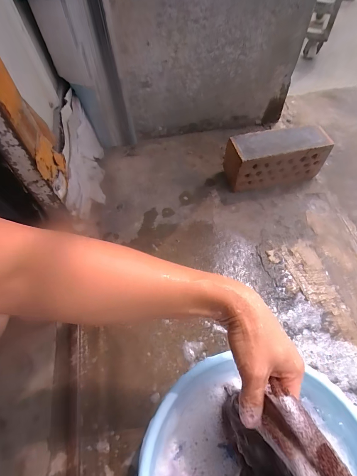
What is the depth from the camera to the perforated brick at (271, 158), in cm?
66.2
